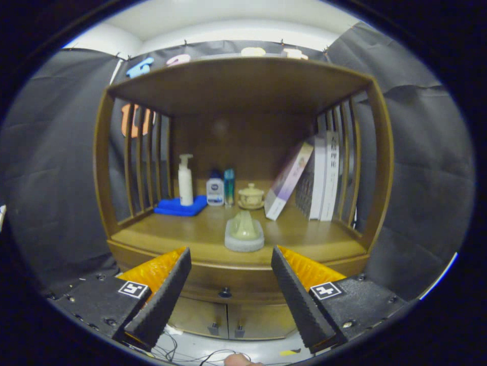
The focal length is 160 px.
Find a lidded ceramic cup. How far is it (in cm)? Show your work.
Location: (251, 196)
Opposite edges: (238, 196), (264, 196)
Size in the image = 264 - 238 = 26 px
Physical size: about 8.0 cm
Distance from the camera = focal length * physical size / size in the image = 160 * 8.0 / 26 = 49.2 cm
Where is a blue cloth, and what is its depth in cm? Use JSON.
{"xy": [178, 209], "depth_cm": 45.6}
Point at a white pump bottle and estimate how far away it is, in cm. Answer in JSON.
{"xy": [184, 180], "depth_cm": 51.1}
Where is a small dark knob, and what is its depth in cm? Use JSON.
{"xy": [225, 293], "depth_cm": 22.5}
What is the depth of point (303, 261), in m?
0.109
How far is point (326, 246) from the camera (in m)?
0.257
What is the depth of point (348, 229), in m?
0.295
